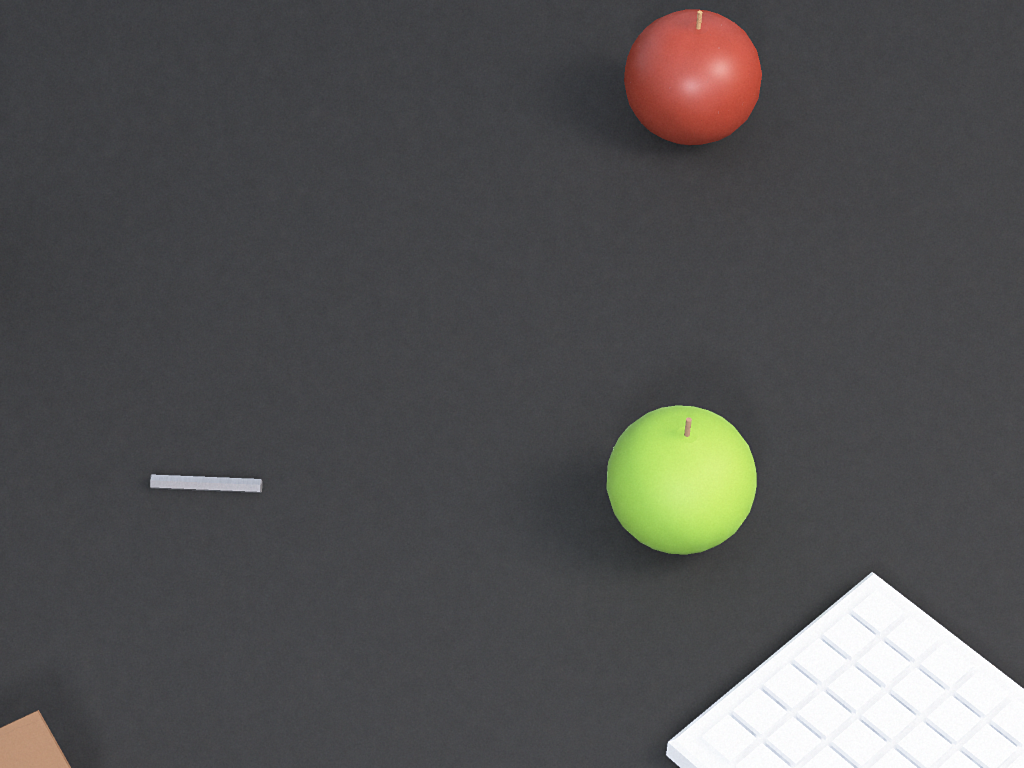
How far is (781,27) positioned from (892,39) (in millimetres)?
62

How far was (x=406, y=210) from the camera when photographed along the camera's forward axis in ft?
3.718

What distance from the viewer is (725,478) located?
3.115 feet

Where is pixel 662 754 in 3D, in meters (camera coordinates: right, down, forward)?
(0.063, 0.155, 0.917)

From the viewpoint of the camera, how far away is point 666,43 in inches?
44.50

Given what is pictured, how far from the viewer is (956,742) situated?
2.972 ft

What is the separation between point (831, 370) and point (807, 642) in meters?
0.174

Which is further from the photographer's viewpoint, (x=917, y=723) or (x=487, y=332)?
(x=487, y=332)

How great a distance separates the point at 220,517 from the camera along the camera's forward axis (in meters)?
0.996

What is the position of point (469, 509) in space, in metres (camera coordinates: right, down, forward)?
(-0.019, 0.057, 1.002)

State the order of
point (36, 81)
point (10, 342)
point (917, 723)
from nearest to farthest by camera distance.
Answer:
point (917, 723) < point (10, 342) < point (36, 81)

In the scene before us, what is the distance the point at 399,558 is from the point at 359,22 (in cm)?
37.9

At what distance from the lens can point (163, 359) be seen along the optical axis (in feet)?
3.477

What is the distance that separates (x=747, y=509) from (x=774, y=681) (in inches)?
3.24

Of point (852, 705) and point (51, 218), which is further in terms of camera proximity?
point (51, 218)

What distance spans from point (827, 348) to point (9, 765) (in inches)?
17.48

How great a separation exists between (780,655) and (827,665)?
0.067 feet

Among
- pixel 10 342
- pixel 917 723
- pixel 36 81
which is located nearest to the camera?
pixel 917 723

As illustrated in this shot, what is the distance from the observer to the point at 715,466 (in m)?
0.949

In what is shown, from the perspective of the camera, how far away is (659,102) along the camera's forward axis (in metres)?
1.132

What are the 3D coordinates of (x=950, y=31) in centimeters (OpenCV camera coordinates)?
(24.8, -19.9, 124.1)

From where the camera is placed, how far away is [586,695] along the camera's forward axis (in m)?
0.936

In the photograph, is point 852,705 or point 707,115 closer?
point 852,705
